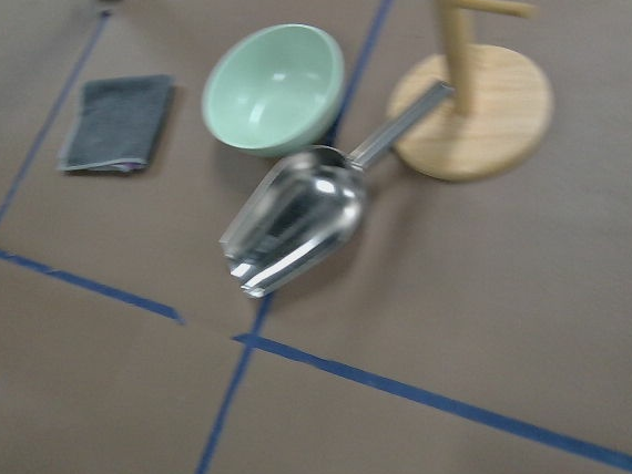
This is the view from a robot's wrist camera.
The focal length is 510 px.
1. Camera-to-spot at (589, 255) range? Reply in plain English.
36.3 centimeters.
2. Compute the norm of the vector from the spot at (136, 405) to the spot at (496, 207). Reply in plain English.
They're about 33.9 centimeters apart.
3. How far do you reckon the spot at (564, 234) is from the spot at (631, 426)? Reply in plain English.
Looks like 13.2 centimeters.
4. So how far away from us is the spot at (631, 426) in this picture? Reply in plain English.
Its depth is about 32.3 centimeters.
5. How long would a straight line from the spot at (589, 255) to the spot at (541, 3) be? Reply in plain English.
I'd say 22.6 centimeters.
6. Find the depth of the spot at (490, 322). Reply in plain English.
I'd estimate 37.0 centimeters.
